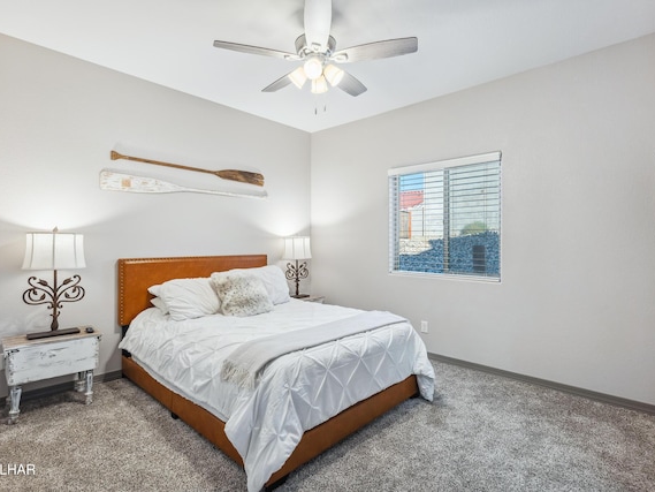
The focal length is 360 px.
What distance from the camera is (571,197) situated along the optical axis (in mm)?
3019

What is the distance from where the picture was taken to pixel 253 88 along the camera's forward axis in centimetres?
357

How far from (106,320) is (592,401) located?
418 cm

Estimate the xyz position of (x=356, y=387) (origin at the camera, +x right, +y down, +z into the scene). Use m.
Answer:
(0.18, 0.91, 2.31)

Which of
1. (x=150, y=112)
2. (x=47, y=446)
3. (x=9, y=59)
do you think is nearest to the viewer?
(x=47, y=446)

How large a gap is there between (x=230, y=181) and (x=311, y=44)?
2167mm

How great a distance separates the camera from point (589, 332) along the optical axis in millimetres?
2933

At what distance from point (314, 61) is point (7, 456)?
10.1 feet

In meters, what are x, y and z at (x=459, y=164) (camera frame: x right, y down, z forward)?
(1.35, -0.83, 3.66)

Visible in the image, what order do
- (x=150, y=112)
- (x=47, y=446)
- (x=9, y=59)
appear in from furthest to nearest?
(x=150, y=112) > (x=9, y=59) > (x=47, y=446)

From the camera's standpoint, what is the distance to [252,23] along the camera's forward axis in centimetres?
252

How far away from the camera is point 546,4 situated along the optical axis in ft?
7.66

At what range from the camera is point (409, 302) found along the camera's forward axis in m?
4.06

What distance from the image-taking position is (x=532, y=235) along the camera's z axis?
3220 mm

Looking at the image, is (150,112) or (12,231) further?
(150,112)

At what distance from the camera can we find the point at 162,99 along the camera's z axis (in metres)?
3.55

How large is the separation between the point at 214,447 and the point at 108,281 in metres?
1.89

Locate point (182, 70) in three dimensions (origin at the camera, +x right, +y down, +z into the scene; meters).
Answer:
(-1.32, -1.59, 3.22)

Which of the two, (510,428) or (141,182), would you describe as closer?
(510,428)

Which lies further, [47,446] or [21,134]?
[21,134]

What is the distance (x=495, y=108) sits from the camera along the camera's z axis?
342 centimetres

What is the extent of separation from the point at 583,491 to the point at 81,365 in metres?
3.31

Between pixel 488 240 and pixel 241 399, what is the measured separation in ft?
9.15
